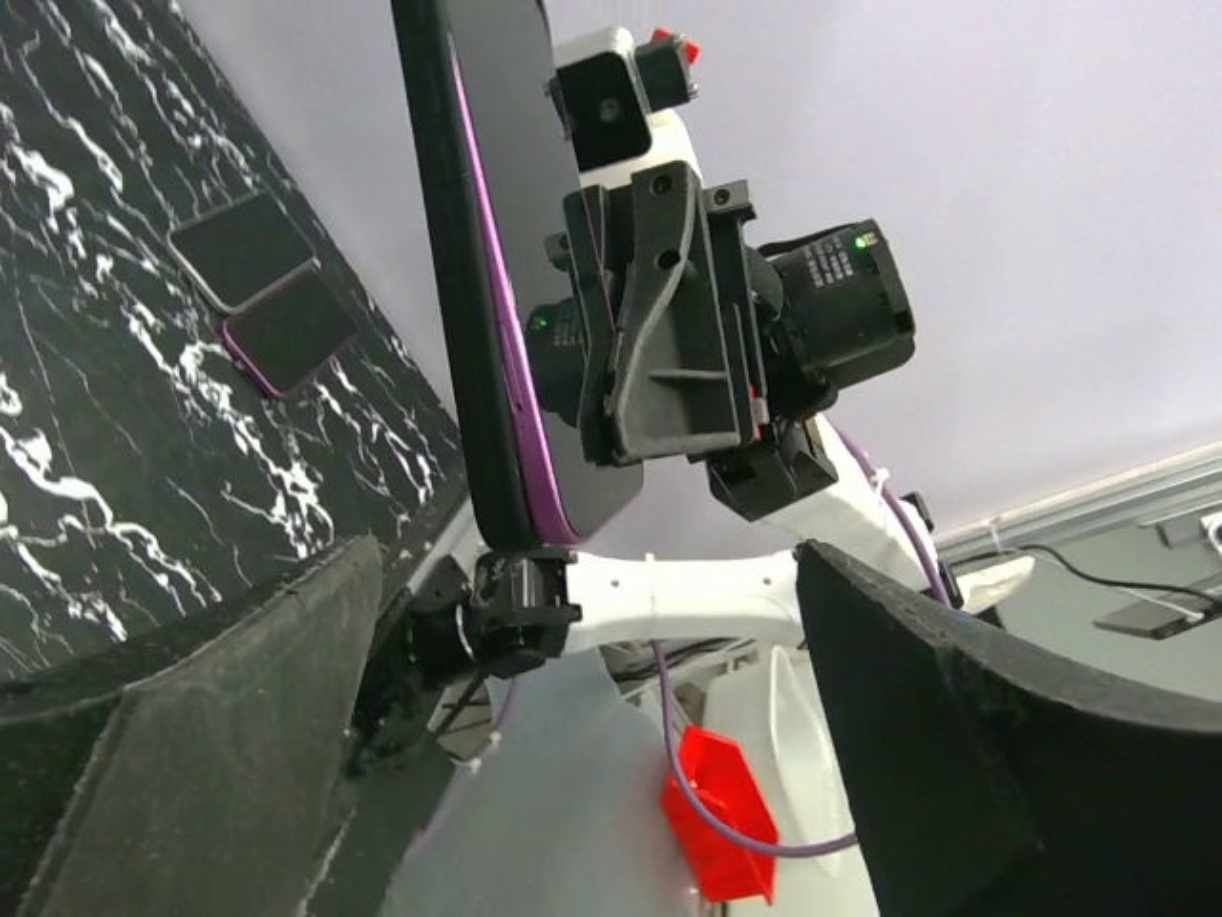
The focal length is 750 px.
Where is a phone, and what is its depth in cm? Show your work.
Location: (239, 249)
Edges: (217, 209), (265, 289)
Span in pixels = √((265 - 217)² + (289 - 209)²) = 93 px
True span ≈ 7.4 cm
Depth = focal length × true span / span in pixels = 750 × 7.4 / 93 = 59.7 cm
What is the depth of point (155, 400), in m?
0.486
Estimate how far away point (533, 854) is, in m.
0.644
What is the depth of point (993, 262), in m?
0.655
